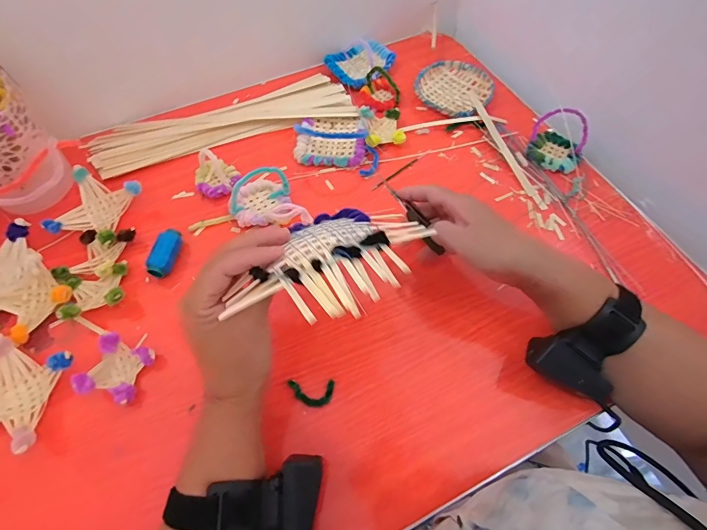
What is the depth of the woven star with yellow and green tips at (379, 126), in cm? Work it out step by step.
Edges: (359, 115), (400, 115)
True span ≈ 5.4 cm
Span in pixels = 400 - 359 = 41 px
Focal length ≈ 380 px
Depth = focal length × true span / span in pixels = 380 × 5.4 / 41 = 50.0 cm
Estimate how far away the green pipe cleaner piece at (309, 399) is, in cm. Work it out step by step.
Edges: (287, 384), (335, 384)
True span ≈ 4.5 cm
Span in pixels = 335 - 287 = 48 px
Depth = focal length × true span / span in pixels = 380 × 4.5 / 48 = 35.6 cm
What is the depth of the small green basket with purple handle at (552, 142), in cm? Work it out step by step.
Edges: (563, 108), (563, 174)
True span ≈ 8.4 cm
Span in pixels = 174 - 108 = 66 px
Depth = focal length × true span / span in pixels = 380 × 8.4 / 66 = 48.4 cm
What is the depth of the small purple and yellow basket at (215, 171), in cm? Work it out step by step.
Edges: (199, 152), (238, 179)
True span ≈ 6.0 cm
Span in pixels = √((238 - 199)² + (179 - 152)²) = 47 px
Depth = focal length × true span / span in pixels = 380 × 6.0 / 47 = 48.5 cm
